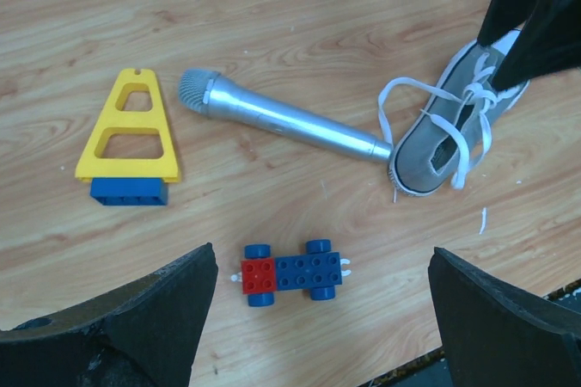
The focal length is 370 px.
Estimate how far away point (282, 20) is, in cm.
44.6
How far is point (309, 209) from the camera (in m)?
0.42
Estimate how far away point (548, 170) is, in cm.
47.0
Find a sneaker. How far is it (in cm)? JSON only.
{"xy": [464, 107], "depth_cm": 39.2}
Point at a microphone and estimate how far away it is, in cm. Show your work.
Position in the image: (208, 92)
Opposite edges: (180, 81), (381, 162)
Size in pixels = √((381 - 180)² + (162 - 81)²) = 217 px
Real size ≈ 22.8 cm
Distance = focal length · real size / size in pixels = 370 · 22.8 / 217 = 38.9 cm
